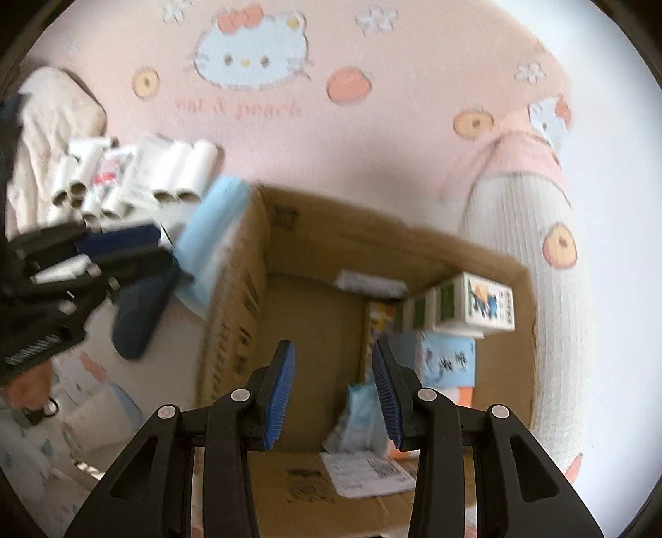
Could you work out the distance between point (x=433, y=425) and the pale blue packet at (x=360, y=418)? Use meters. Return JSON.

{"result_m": 0.226}

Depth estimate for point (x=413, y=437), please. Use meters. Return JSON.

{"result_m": 0.059}

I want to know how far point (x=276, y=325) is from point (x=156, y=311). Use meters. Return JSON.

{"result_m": 0.154}

